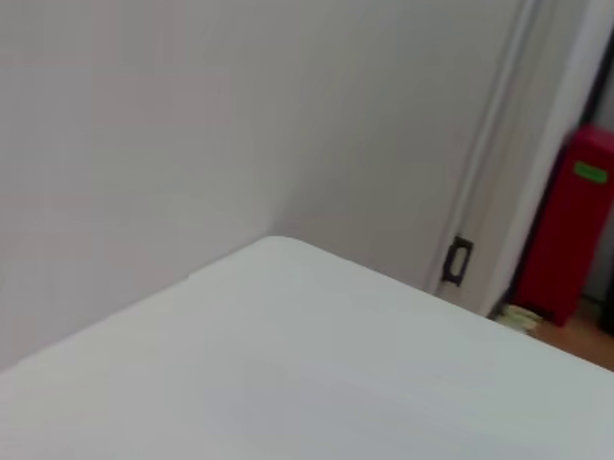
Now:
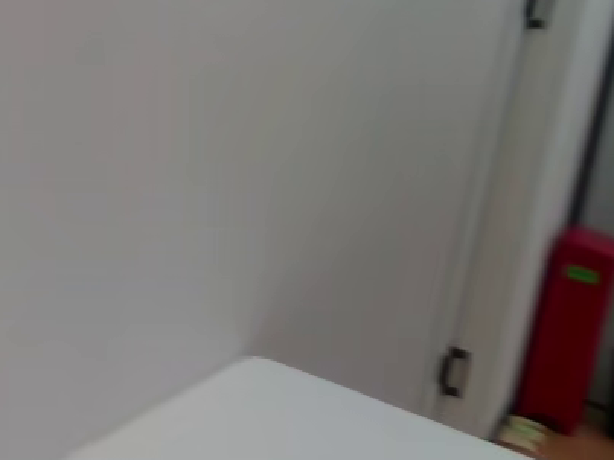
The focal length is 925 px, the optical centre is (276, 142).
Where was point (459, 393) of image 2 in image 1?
[459, 281]
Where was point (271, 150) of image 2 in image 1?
[310, 34]
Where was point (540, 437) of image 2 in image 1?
[532, 325]
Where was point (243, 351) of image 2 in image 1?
[267, 230]
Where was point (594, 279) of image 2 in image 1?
[602, 178]
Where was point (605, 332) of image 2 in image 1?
[607, 231]
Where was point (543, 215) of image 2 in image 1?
[558, 113]
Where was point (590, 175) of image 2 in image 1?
[609, 76]
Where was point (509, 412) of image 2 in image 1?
[506, 301]
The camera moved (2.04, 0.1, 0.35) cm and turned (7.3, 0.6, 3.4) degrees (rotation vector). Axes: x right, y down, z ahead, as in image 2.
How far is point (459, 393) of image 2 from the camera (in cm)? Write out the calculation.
Match in image 1: (459, 281)
Lens distortion: small
Corrected for the turn = (459, 281) rotated by (-7.3, -0.6, -3.4) degrees = (465, 393)
Parallax in x = 465 - 459 = 6 px, too small to triangulate
Depth ≈ 222.4 cm
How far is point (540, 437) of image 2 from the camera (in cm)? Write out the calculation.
Match in image 1: (532, 325)
Lens distortion: small
Corrected for the turn = (532, 325) rotated by (-7.3, -0.6, -3.4) degrees = (544, 435)
Parallax in x = 544 - 540 = 4 px, too small to triangulate
Depth ≈ 251.1 cm
